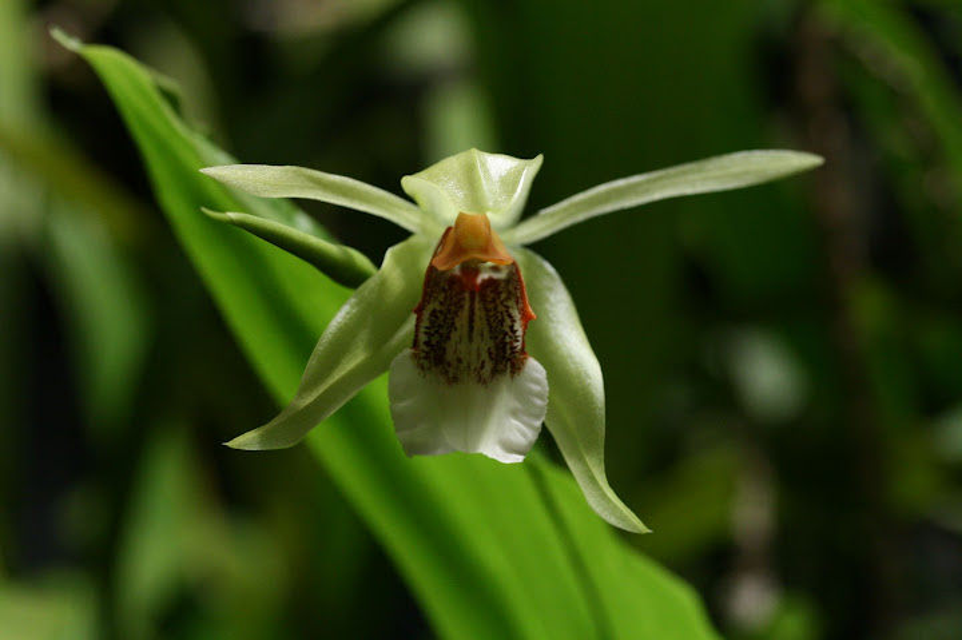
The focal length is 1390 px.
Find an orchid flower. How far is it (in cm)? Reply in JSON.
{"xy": [470, 305], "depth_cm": 16.4}
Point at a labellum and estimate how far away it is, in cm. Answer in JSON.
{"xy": [469, 354], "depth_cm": 16.0}
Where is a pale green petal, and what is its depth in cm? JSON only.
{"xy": [664, 187], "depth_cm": 15.2}
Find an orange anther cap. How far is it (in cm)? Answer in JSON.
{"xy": [470, 243], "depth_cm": 15.5}
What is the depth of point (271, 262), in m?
0.160
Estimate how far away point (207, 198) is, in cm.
15.7
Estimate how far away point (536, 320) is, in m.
0.159
